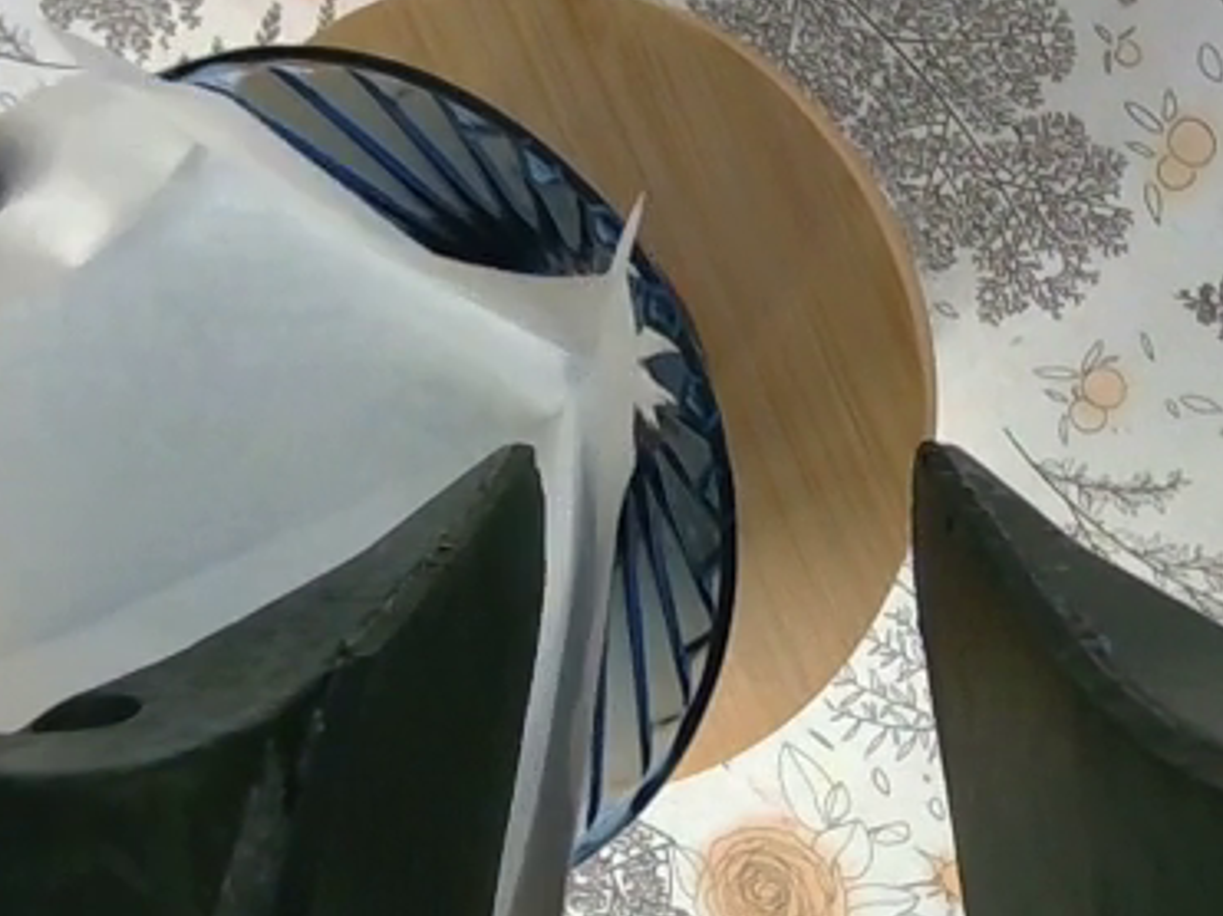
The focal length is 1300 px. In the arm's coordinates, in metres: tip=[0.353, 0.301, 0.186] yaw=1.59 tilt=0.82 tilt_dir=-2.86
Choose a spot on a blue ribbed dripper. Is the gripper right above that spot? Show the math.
Blue ribbed dripper: pixel (657, 462)
Where the gripper would land: (773, 438)
Offset right in the picture ≈ -0.010 m
Offset up in the picture ≈ -0.001 m
Picture right, in the arm's axes = (cos(yaw), sin(yaw)) = (cos(1.59), sin(1.59)) = (-0.019, 1.000)
Picture up, in the arm's axes = (-sin(yaw), cos(yaw)) = (-1.000, -0.019)
Move = offset right × picture right + offset up × picture up = -0.010 × (-0.019, 1.000) + (-0.001) × (-1.000, -0.019) = (0.001, -0.010) m
Target = tip + move = (0.353, 0.301) + (0.001, -0.010) = (0.354, 0.291) m
Distance to move = √(0.001² + (-0.010)²) = 0.010 m
Lined up (within 0.02 m)? 0.010 < 0.02, so yes
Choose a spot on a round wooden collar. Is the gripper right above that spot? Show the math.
Round wooden collar: pixel (805, 265)
Where the gripper would land: (773, 438)
Offset right in the picture ≈ 0.005 m
Offset up in the picture ≈ 0.023 m
Picture right, in the arm's axes = (cos(yaw), sin(yaw)) = (cos(1.59), sin(1.59)) = (-0.019, 1.000)
Picture up, in the arm's axes = (-sin(yaw), cos(yaw)) = (-1.000, -0.019)
Move = offset right × picture right + offset up × picture up = 0.005 × (-0.019, 1.000) + 0.023 × (-1.000, -0.019) = (-0.023, 0.005) m
Target = tip + move = (0.353, 0.301) + (-0.023, 0.005) = (0.330, 0.306) m
Distance to move = √((-0.023)² + 0.005²) = 0.024 m
Lined up (within 0.02 m)? 0.024 ≥ 0.02, so no
